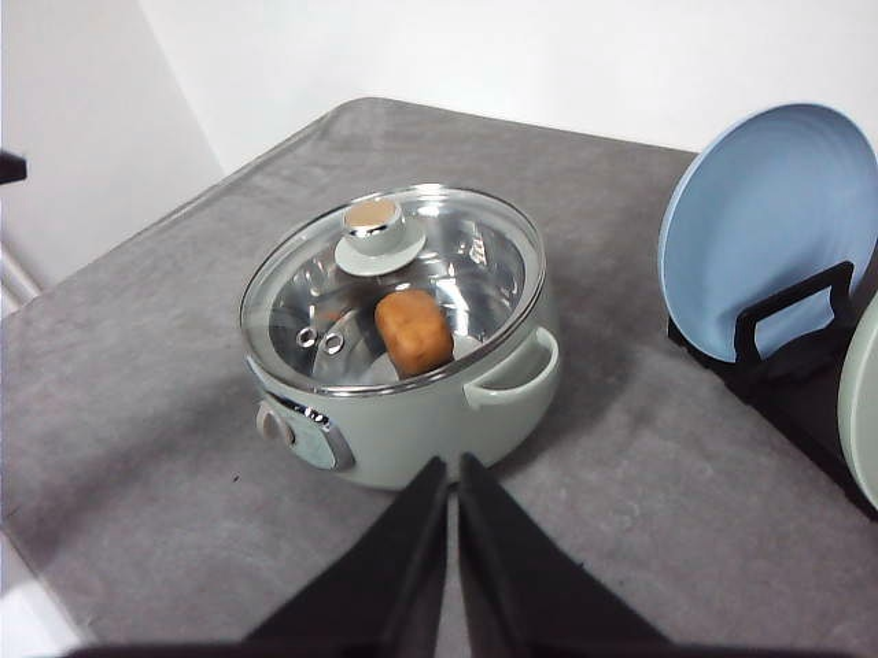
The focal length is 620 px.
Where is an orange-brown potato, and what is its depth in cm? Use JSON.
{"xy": [413, 328], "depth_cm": 49.0}
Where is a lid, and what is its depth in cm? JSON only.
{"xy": [453, 243], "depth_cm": 54.5}
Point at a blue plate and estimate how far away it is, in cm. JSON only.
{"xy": [775, 204], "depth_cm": 48.9}
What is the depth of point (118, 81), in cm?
131.8
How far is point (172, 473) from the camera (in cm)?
56.0
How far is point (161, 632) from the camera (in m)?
0.454
